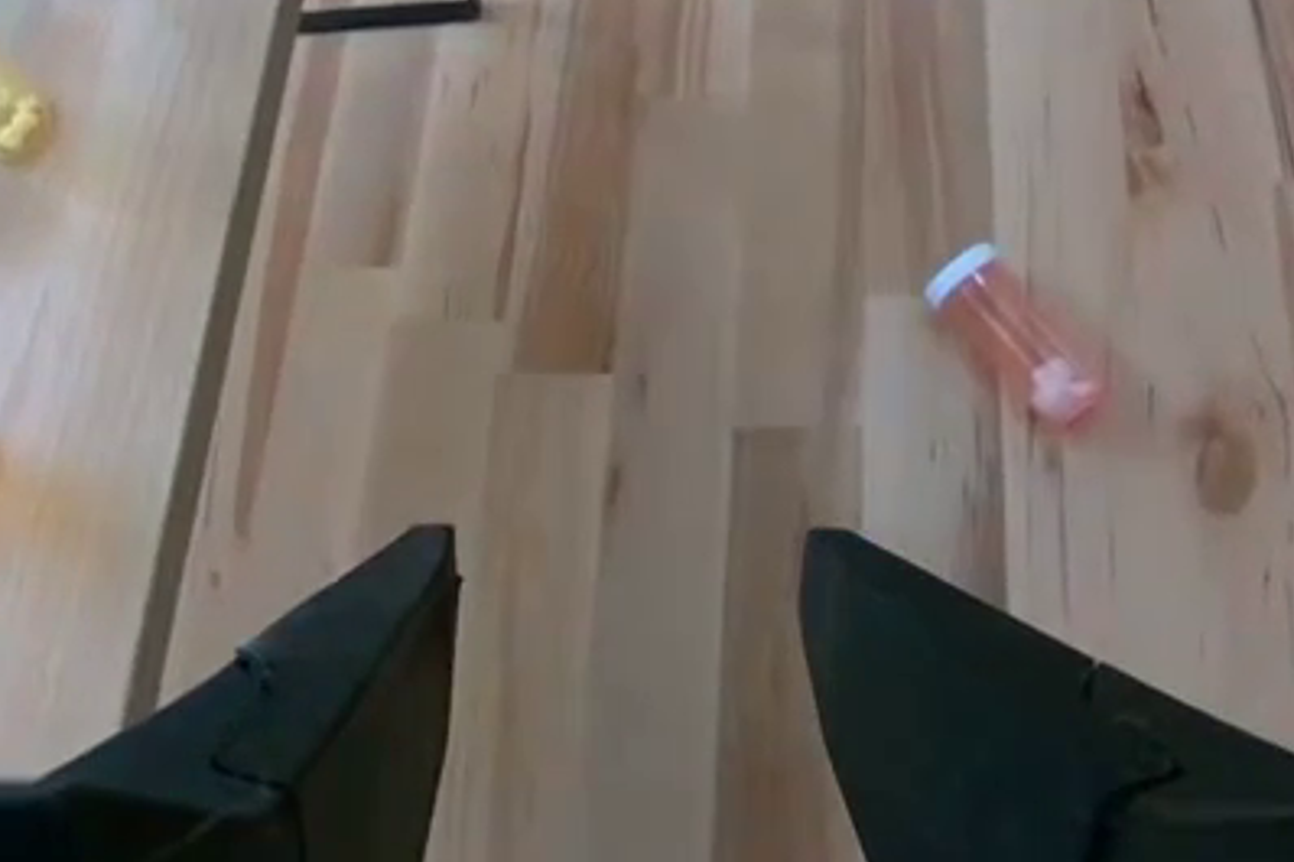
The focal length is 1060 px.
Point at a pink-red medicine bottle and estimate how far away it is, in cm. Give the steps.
Location: (1035, 359)
Opposite edges: (950, 265), (1084, 421)
Apparent size = √((1084 − 950)² + (421 − 265)²) = 206 px
Actual size ≈ 6.5 cm
Depth = focal length × actual size ÷ apparent size = 1060 × 6.5 ÷ 206 = 33.4 cm
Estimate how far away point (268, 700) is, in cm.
6.8
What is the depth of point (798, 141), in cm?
39.5
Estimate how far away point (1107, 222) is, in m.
0.358
